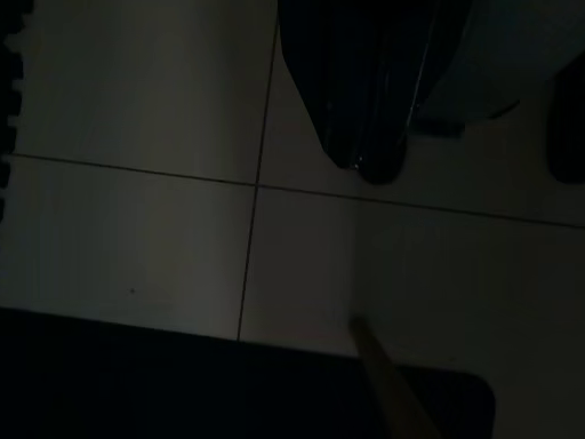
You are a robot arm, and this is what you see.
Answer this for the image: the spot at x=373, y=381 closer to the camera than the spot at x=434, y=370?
Yes.
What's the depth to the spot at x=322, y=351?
Approx. 706 mm.
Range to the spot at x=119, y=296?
Approx. 755 mm.
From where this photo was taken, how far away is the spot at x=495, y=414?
Approx. 675 mm.
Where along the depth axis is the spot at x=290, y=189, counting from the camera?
Approx. 700 mm.
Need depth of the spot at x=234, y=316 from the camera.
Approx. 725 mm.
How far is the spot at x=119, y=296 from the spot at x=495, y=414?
Approx. 630 mm.
